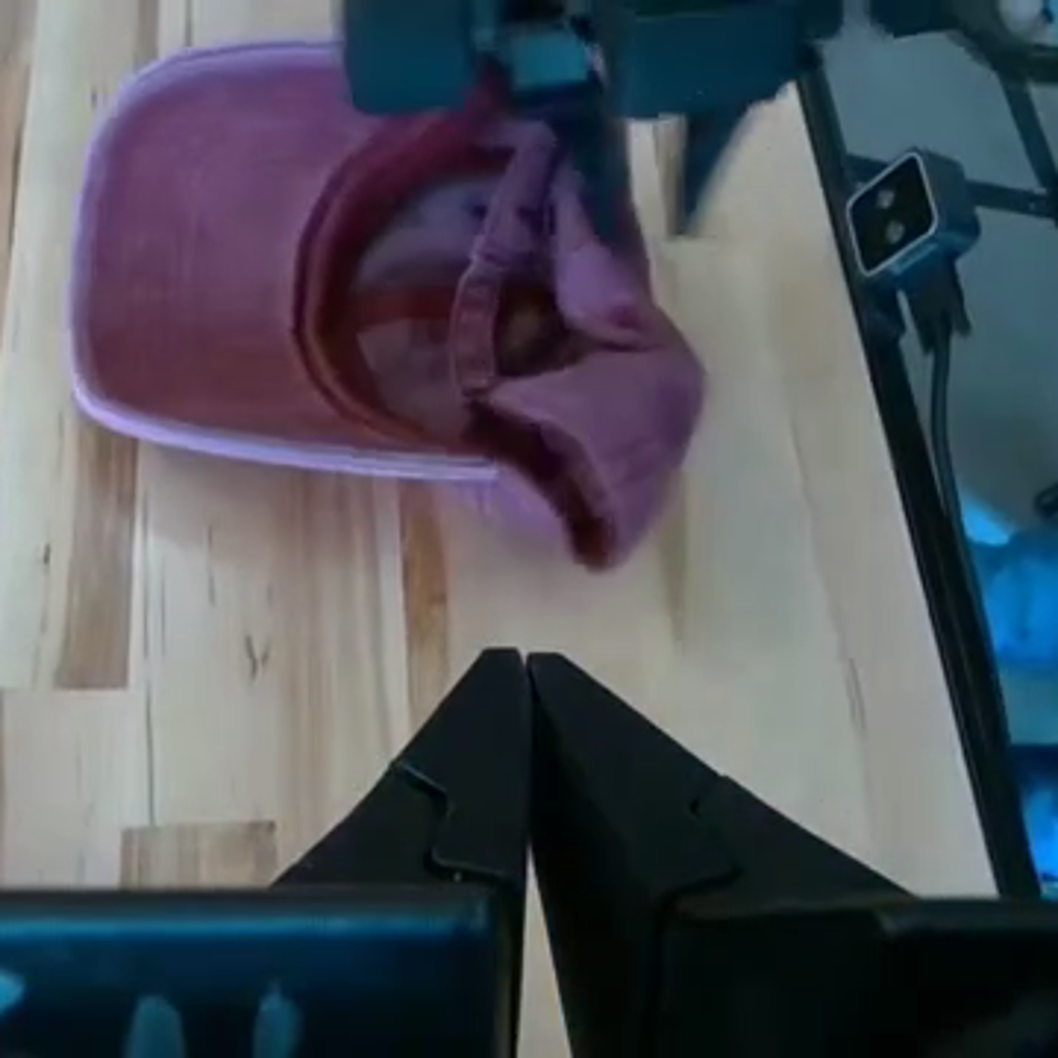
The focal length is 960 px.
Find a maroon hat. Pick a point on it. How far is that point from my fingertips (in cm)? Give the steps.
Where the fingertips would meet: pixel (542, 704), depth ≈ 11.0 cm
Maroon hat: pixel (365, 310), depth ≈ 35.8 cm
Ahead = object depth - fingertip depth = 35.8 - 11.0 = 24.8 cm
Right of the fingertips ≈ -4.3 cm
Down from the fingertips ≈ -10.5 cm
Distance = sqrt(ahead^2 + right^2 + down^2) = sqrt(24.8^2 + (-4.3)^2 + (-10.5)^2) = 27.3 cm
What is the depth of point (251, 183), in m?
0.343
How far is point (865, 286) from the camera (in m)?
0.450
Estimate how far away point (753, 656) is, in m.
0.371
